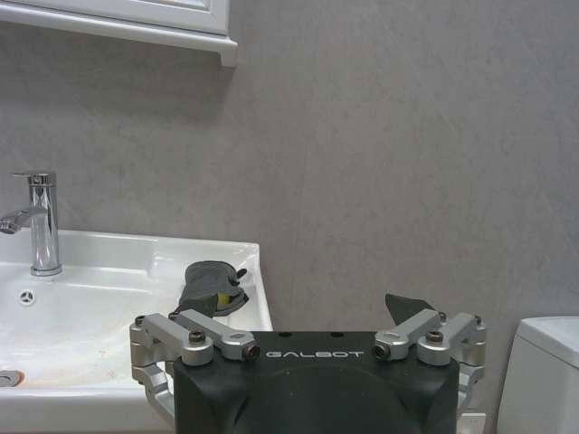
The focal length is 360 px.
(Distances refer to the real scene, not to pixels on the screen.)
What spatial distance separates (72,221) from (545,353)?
108.9 centimetres

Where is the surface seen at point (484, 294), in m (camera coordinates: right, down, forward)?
(0.508, 0.189, 0.880)

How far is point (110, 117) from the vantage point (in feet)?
2.307

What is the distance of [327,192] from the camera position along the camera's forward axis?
2.606 feet

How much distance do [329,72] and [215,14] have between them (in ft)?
0.870

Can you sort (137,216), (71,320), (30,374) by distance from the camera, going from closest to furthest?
1. (30,374)
2. (71,320)
3. (137,216)

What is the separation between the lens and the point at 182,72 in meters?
0.708

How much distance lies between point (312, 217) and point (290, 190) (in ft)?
0.263

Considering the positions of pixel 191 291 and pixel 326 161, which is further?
pixel 326 161

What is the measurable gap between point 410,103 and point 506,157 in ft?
0.910

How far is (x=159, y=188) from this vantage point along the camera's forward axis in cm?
74.1

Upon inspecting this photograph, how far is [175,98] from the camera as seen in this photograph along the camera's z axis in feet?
2.346

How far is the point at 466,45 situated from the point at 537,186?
1.260 feet

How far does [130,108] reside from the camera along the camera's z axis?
70.6 centimetres

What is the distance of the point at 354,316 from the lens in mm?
853

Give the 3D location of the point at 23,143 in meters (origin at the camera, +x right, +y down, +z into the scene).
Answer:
(-0.514, -0.152, 0.687)

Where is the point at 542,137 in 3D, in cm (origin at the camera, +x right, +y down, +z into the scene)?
(62.2, -19.8, 83.2)

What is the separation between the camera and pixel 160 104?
0.713m

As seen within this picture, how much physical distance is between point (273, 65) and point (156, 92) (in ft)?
0.806

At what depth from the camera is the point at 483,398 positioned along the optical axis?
932 millimetres

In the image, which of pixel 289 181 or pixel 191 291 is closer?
pixel 191 291

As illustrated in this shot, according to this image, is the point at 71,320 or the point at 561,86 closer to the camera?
the point at 71,320

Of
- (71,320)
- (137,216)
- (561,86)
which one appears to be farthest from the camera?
(561,86)
